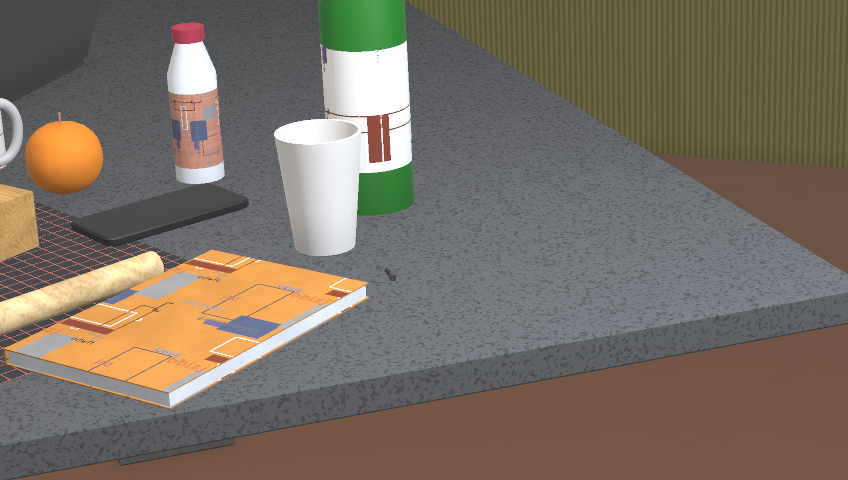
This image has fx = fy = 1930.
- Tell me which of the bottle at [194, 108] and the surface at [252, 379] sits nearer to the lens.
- the surface at [252, 379]
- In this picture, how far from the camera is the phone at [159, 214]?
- 172 cm
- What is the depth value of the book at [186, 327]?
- 146 cm
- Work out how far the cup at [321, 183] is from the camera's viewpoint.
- 160 cm
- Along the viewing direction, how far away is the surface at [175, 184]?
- 183 cm
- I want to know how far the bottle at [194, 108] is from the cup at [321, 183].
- 25 cm
